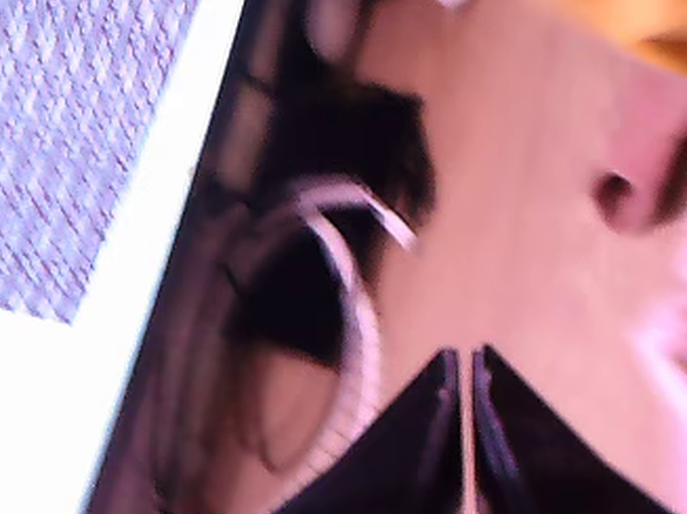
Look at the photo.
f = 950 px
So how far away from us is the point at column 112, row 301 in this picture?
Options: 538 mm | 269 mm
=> 538 mm
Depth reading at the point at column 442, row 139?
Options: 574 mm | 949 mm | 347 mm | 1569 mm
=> 574 mm
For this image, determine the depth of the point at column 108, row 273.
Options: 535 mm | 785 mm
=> 535 mm
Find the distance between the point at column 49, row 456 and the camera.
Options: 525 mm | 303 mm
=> 525 mm
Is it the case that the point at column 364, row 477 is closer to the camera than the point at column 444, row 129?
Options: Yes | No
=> Yes
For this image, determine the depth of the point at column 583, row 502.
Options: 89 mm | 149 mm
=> 89 mm
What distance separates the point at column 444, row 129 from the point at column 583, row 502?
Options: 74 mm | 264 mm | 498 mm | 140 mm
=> 498 mm
